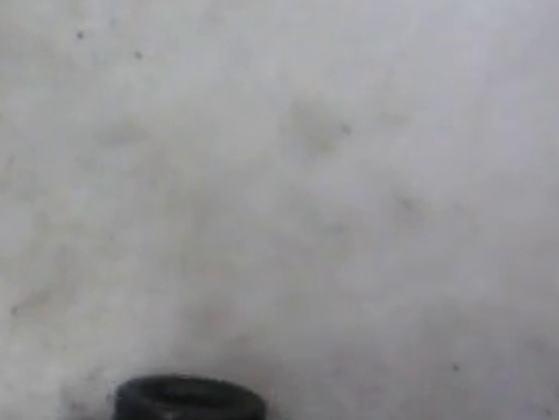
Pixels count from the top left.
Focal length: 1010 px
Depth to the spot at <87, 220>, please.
It's roughly 12.2 centimetres from the lens.
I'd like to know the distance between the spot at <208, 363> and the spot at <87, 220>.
Just about 2.3 centimetres.
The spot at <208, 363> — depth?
About 12.5 centimetres.
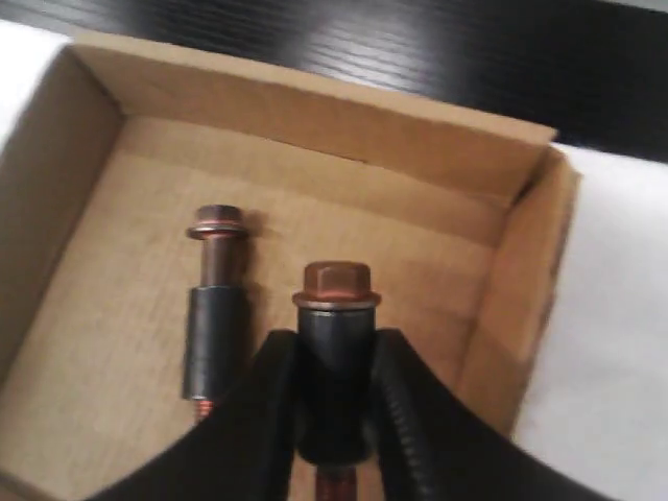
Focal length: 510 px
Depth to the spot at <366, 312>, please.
It's roughly 10.9 centimetres from the lens.
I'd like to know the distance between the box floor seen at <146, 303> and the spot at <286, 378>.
Just about 10.6 centimetres.
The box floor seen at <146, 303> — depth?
About 18.4 centimetres.
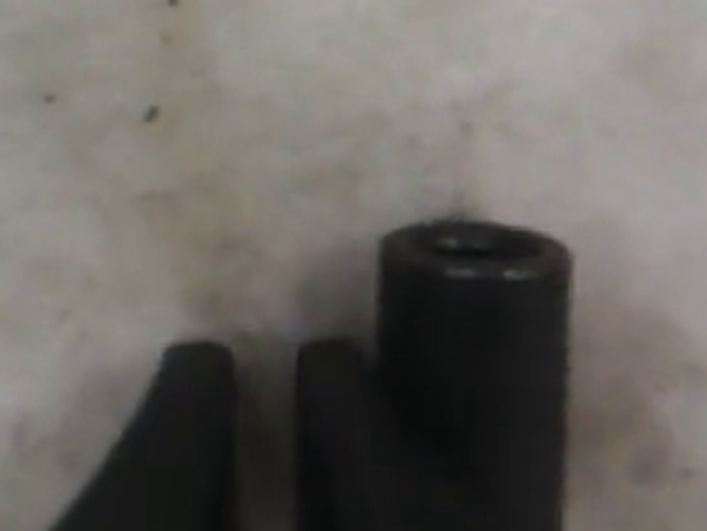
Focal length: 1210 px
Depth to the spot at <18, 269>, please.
It's roughly 11.7 centimetres from the lens.
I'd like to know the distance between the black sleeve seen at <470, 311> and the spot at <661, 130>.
Just about 3.5 centimetres.
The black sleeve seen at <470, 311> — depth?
About 10.1 centimetres.
